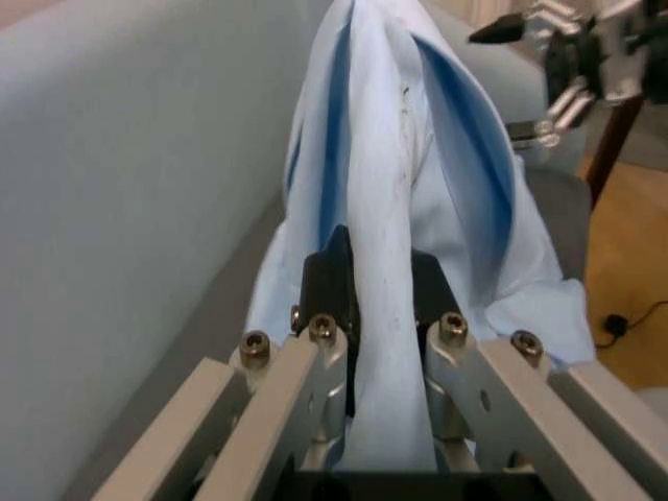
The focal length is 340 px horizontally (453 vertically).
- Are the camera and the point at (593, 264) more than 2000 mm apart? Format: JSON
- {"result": false}
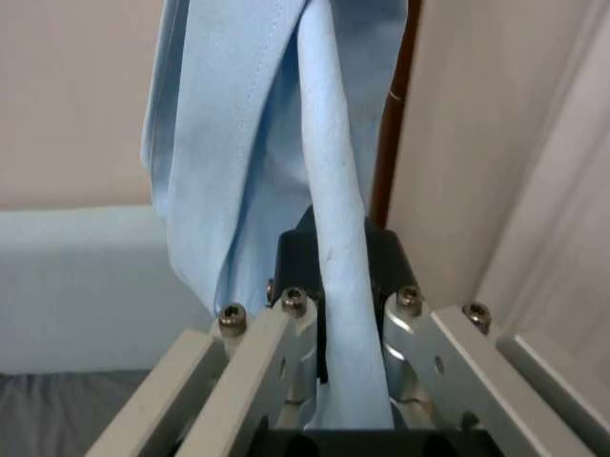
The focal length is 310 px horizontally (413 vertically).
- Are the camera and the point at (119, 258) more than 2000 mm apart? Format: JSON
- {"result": false}
